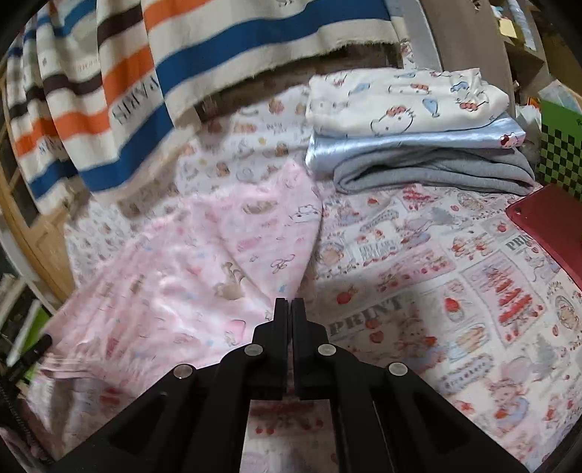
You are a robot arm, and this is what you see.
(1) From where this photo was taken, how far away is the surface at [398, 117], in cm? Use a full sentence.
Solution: From where the picture was taken, the surface at [398, 117] is about 20 cm away.
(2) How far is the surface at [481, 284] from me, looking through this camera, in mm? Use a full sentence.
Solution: The depth of the surface at [481, 284] is 122 mm.
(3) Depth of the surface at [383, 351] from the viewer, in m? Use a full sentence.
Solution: From where the picture was taken, the surface at [383, 351] is about 0.12 m away.
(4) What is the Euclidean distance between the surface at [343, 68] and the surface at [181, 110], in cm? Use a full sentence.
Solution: A straight line from the surface at [343, 68] to the surface at [181, 110] would be 40 cm long.
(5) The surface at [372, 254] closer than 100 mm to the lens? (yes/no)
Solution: no
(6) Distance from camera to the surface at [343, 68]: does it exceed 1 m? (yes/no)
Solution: no
